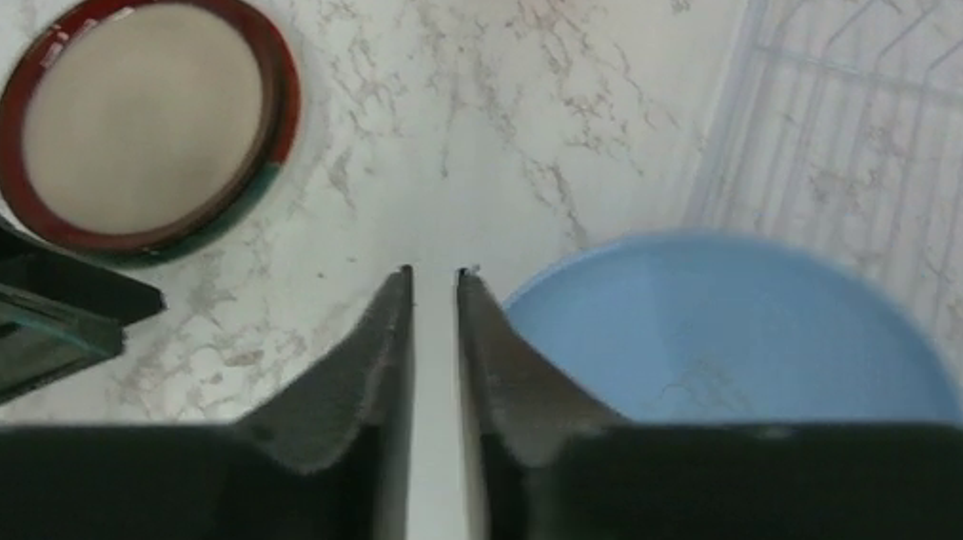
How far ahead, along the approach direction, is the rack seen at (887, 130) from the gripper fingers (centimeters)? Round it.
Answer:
approx. 25 cm
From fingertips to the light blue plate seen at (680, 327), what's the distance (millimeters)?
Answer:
approx. 189 mm
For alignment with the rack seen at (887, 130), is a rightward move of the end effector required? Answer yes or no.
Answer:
yes
